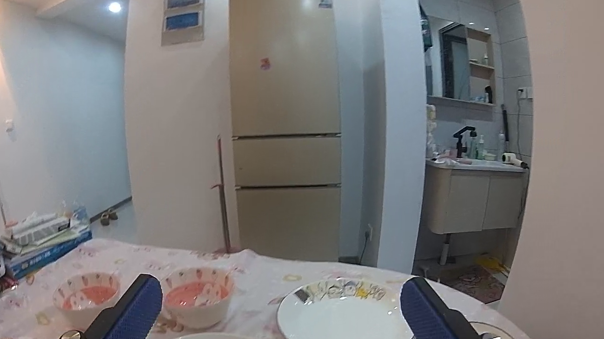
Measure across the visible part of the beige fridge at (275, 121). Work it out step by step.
Physical span ~ 51.3 cm
Opposite edges: (232, 123), (339, 120)
Span in pixels = sqrt((339 - 232)**2 + (123 - 120)**2) = 107 px
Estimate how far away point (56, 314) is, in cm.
35.8
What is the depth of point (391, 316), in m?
0.396
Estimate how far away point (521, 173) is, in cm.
136.3
